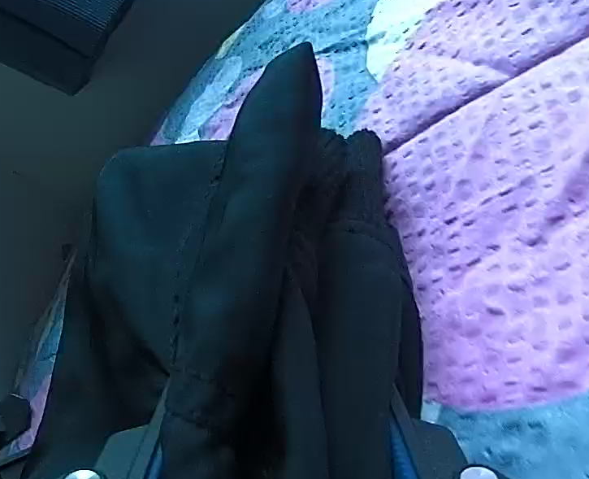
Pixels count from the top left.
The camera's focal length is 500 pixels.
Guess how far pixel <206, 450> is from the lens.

~3.8in

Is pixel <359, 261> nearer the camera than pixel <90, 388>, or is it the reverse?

Pixel <359, 261>

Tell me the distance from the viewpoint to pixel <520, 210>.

~5.6in

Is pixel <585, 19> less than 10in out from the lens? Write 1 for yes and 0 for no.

1

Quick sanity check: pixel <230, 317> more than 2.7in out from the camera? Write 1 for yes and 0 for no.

1

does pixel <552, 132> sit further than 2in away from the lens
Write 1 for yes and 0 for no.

1

